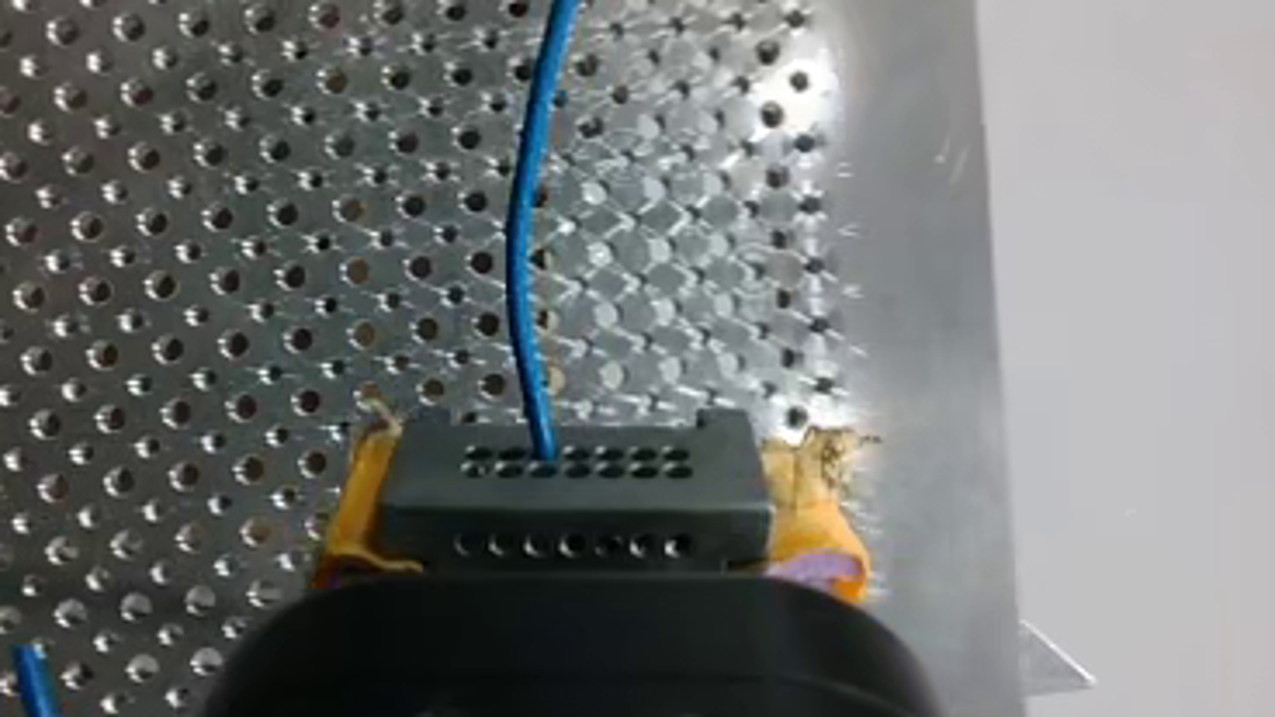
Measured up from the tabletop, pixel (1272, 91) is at 0 millimetres.
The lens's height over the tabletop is 341 millimetres.
